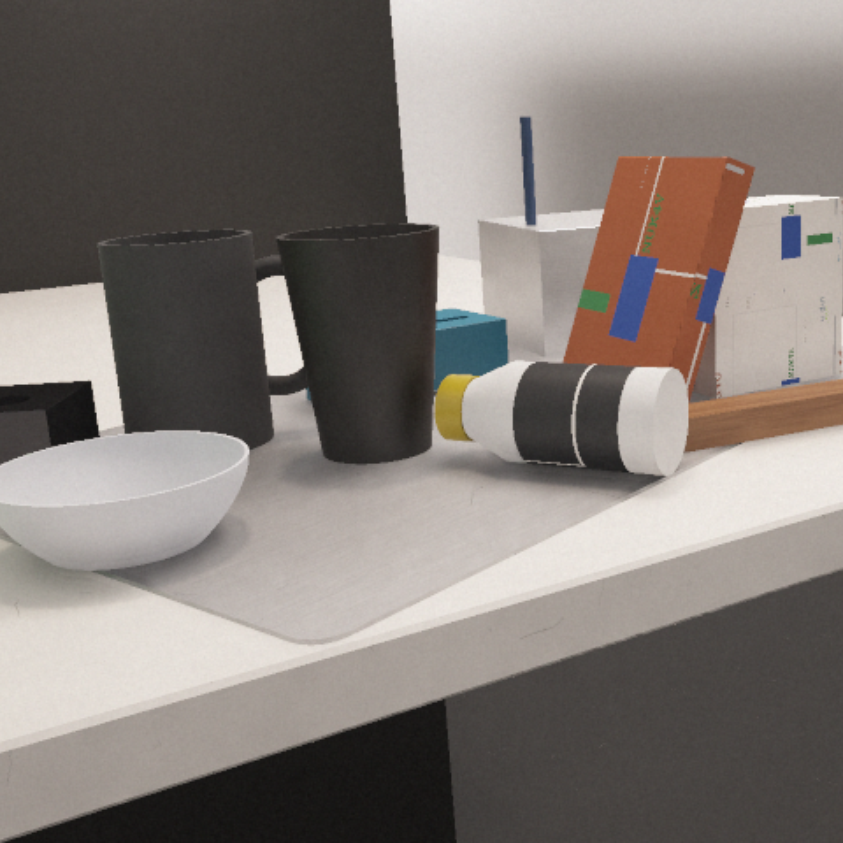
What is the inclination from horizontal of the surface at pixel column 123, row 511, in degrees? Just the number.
76
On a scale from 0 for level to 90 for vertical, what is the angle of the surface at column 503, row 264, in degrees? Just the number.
90
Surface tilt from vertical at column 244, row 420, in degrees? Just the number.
0
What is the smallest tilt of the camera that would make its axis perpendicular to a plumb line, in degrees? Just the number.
14
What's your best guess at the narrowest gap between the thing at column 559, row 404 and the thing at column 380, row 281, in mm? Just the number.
12
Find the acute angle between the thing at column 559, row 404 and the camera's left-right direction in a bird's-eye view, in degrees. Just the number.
31
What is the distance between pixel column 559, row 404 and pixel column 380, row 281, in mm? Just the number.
95
